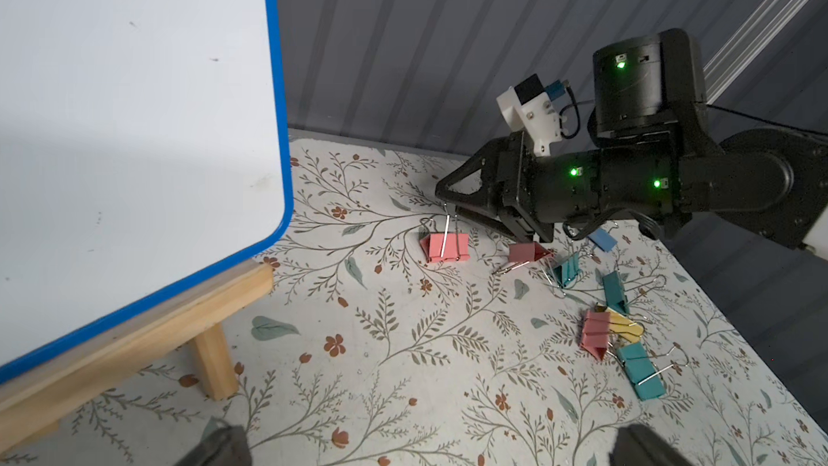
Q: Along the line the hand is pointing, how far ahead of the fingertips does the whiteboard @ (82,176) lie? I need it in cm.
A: 6.6 cm
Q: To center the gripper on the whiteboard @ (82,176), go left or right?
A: left
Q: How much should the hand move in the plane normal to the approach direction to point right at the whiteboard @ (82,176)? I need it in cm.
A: left by 12.0 cm, up by 4.1 cm
